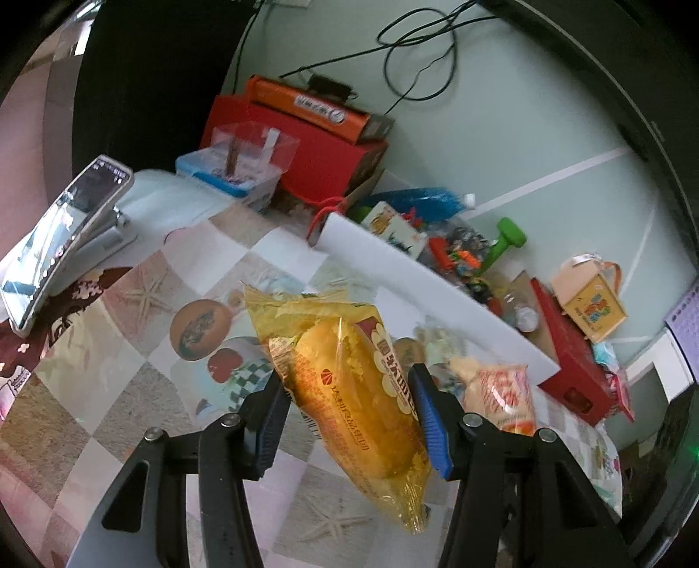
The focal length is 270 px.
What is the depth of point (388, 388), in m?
0.091
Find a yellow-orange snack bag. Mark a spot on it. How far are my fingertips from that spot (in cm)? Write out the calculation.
Where the fingertips would meet: pixel (347, 370), depth: about 13.1 cm
Yellow-orange snack bag: pixel (333, 355), depth: about 8.7 cm
Ahead = object depth - fingertip depth = 8.7 - 13.1 = -4.4 cm
Right of the fingertips: about -0.5 cm
Down from the fingertips: about -1.7 cm
Distance = sqrt(ahead^2 + right^2 + down^2) = sqrt((-4.4)^2 + (-0.5)^2 + (-1.7)^2) = 4.7 cm
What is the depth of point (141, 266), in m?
0.156
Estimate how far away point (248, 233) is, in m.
0.247
